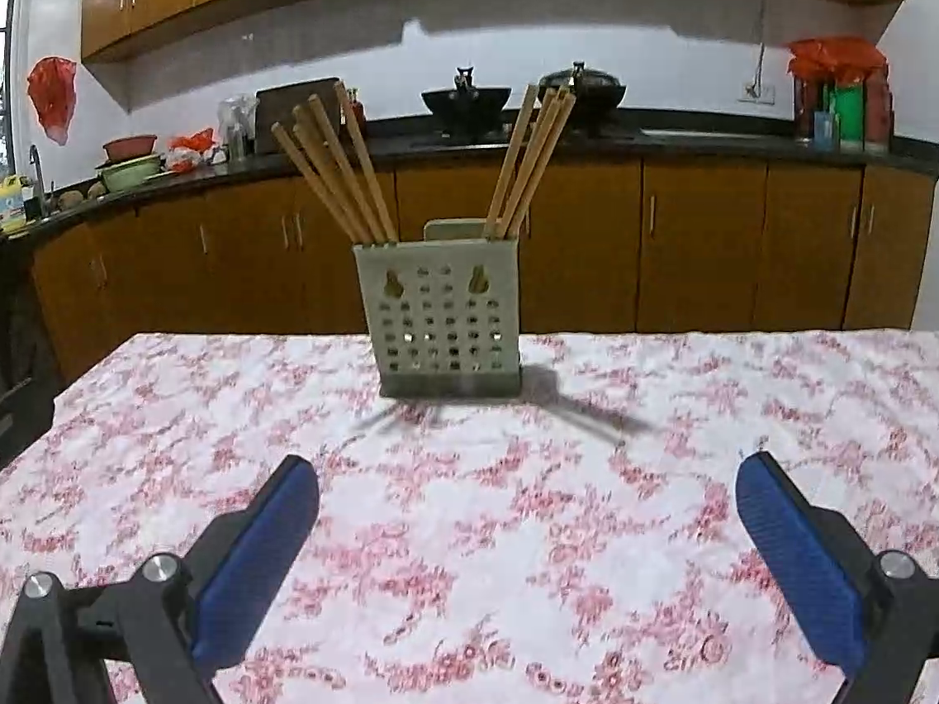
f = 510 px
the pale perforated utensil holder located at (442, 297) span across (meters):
0.131
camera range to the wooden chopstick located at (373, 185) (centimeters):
37.2
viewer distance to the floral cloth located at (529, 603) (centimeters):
24.9
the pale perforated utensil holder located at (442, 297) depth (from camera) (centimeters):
41.1
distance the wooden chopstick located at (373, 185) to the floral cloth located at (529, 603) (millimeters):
312
